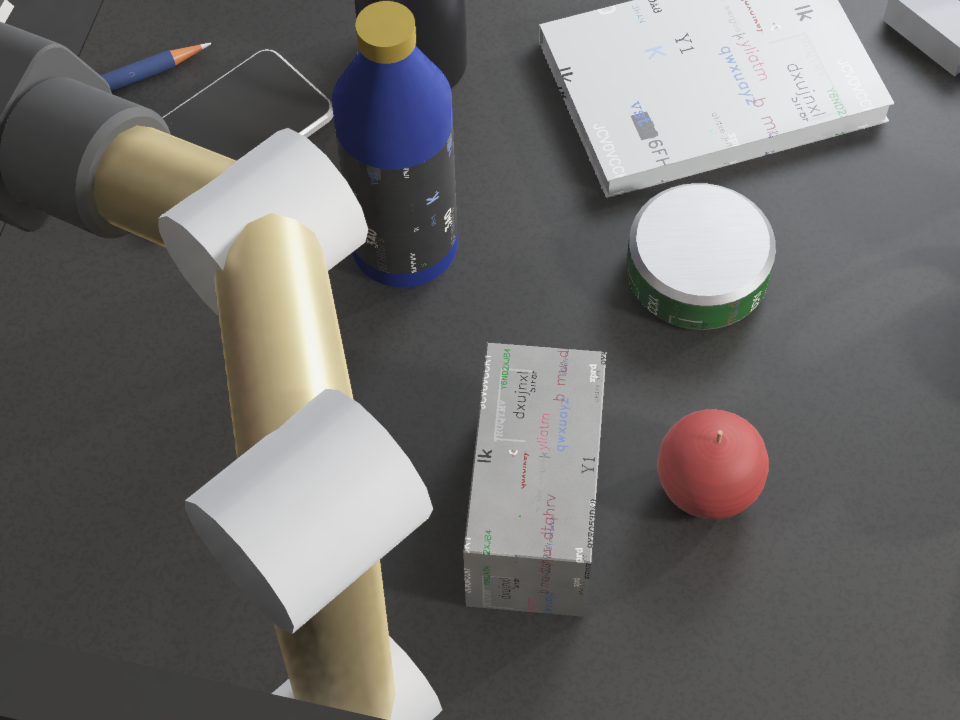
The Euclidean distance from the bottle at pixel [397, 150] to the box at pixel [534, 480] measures 188 millimeters.
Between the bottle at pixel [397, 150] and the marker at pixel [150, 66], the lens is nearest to the bottle.
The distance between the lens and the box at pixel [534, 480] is 901 millimeters.
